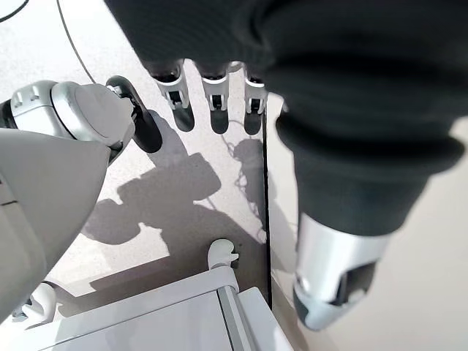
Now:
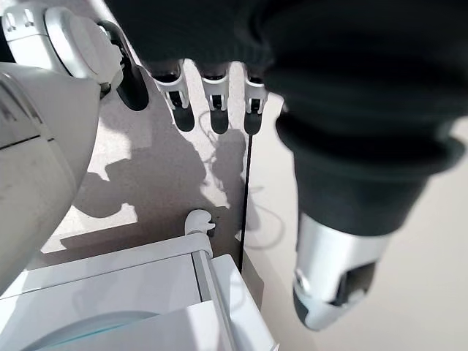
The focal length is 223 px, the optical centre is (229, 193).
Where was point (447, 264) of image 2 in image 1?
out of view
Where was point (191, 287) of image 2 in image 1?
[220, 328]
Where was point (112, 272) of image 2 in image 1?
[140, 316]
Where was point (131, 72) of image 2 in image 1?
[143, 118]
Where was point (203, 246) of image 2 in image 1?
[228, 280]
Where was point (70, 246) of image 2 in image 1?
[99, 287]
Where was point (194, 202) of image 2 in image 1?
[215, 230]
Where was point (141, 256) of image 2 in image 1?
[167, 296]
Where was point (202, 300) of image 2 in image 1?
[232, 345]
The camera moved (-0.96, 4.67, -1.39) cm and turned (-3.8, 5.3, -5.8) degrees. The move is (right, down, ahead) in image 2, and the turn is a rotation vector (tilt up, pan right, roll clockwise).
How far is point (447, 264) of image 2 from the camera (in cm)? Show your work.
In image 1: out of view, so can't triangulate
Depth ≈ 27.1 cm
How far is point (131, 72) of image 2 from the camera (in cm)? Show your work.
In image 1: (143, 118)
Lens distortion: small
With the camera's turn undone = (143, 118) rotated by (3.8, -5.3, 5.8) degrees = (125, 88)
Disparity in y = 88 − 72 = 16 px
Pixels from centre = 88 − 193 = -105 px
Depth = (focal length × move down − pixels from centre × move ahead) / disparity = (223 × 4.67 − (-105) × (-1.39)) / 16 = (1041.41 − 145.95) / 16 = 895.46 / 16 = 56.0 cm
